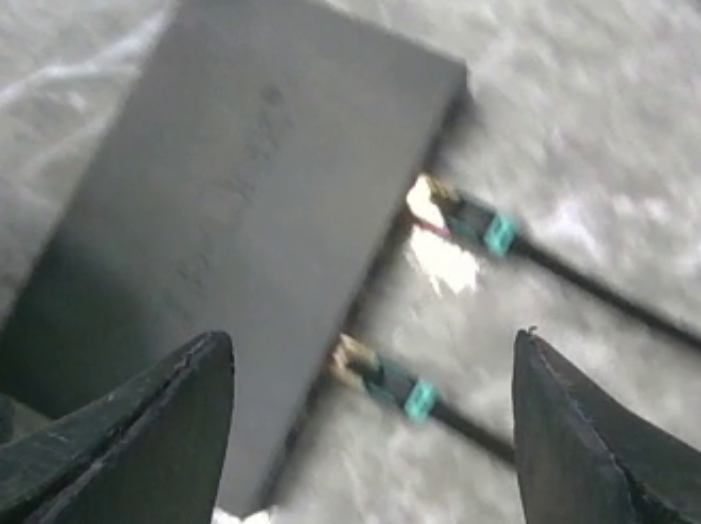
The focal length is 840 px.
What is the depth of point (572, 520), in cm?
9.7
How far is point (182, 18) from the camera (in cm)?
27.9
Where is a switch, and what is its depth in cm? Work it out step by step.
Position in the image: (231, 203)
Opposite edges: (90, 161), (359, 295)
Span in pixels = √((359 - 90)² + (295 - 161)²) = 301 px
Actual span ≈ 9.9 cm
Depth = focal length · actual span / span in pixels = 840 · 9.9 / 301 = 27.6 cm
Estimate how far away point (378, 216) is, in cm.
26.1
